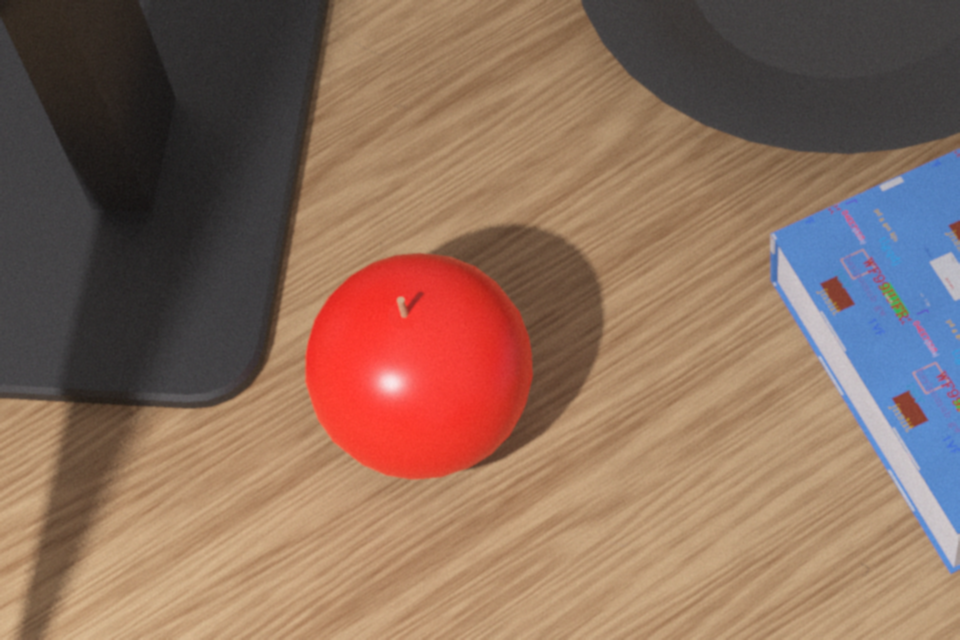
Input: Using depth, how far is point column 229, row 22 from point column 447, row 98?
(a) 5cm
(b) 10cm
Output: (b)
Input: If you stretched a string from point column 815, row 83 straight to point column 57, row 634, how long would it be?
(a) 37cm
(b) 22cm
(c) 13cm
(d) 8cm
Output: (a)
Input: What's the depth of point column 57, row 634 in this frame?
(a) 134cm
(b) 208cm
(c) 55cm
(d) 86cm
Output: (d)
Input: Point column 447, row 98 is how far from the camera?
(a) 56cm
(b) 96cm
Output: (b)
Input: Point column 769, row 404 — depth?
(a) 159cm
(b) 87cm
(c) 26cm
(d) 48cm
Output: (b)
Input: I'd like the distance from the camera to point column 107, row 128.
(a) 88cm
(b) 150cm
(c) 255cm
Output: (a)
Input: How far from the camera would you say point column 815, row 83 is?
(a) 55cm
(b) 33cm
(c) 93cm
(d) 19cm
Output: (c)
